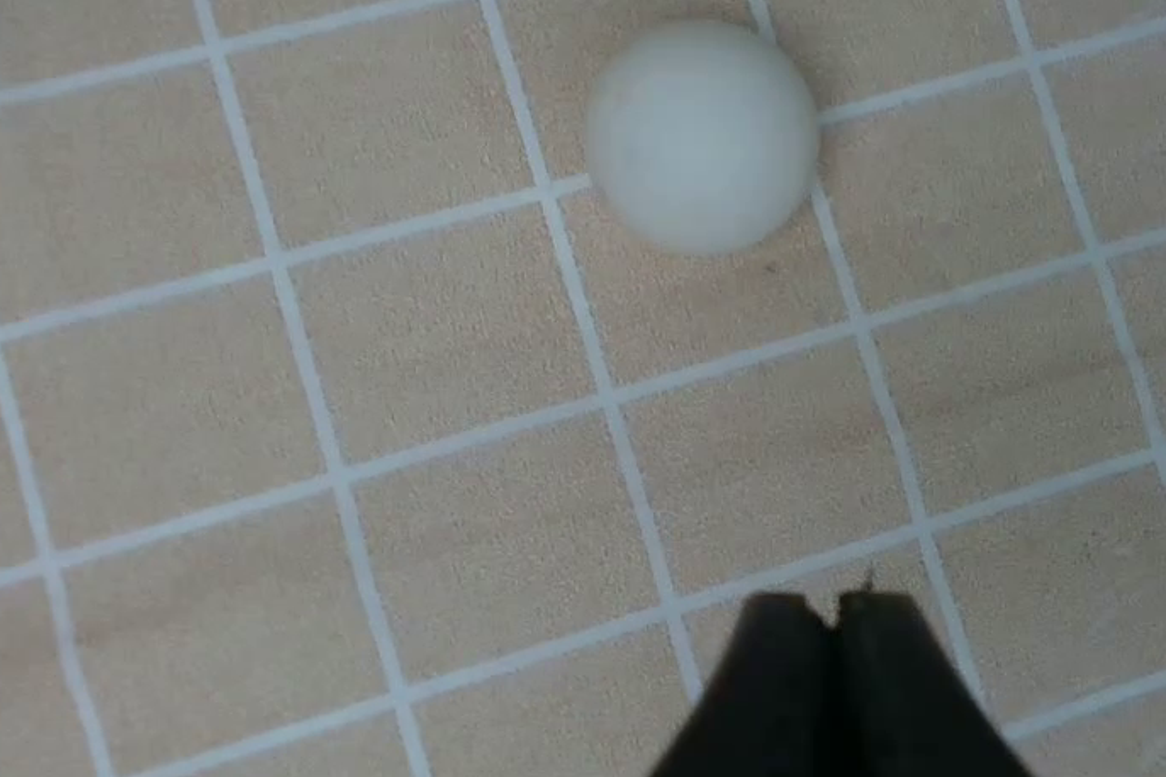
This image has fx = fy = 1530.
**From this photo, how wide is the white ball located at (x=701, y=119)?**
From the image, the width of the white ball located at (x=701, y=119) is estimated at 1.5 inches.

